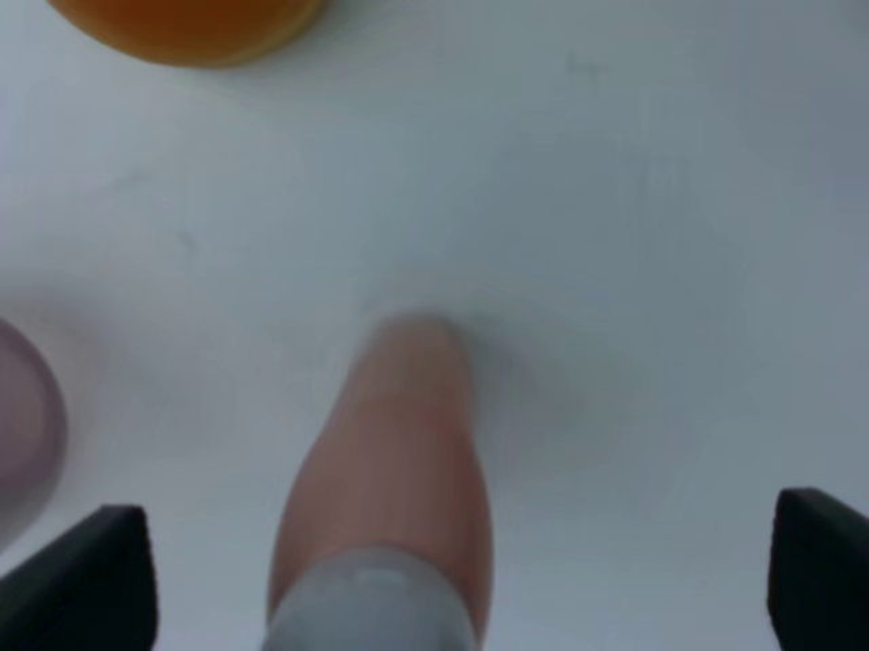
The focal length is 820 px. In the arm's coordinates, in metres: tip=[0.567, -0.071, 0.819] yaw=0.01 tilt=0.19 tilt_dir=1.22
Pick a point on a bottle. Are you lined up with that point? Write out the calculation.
Bottle: pixel (382, 563)
Going straight down, the gripper lands at: (463, 541)
Offset right in the image ~ -0.012 m
Offset up in the image ~ 0.003 m
Image right, in the arm's axes = (cos(yaw), sin(yaw)) = (cos(0.01), sin(0.01)) = (1.000, 0.010)
Image up, in the arm's axes = (-sin(yaw), cos(yaw)) = (-0.010, 1.000)
Move = offset right * image right + offset up * image up = -0.012 * (1.000, 0.010) + 0.003 * (-0.010, 1.000) = (-0.012, 0.003) m
Target = tip + move = (0.567, -0.071) + (-0.012, 0.003) = (0.555, -0.068) m
Length of the move = sqrt((-0.012)**2 + 0.003**2) = 0.012 m
Lined up (within 0.02 m)? 0.012 < 0.02, so yes
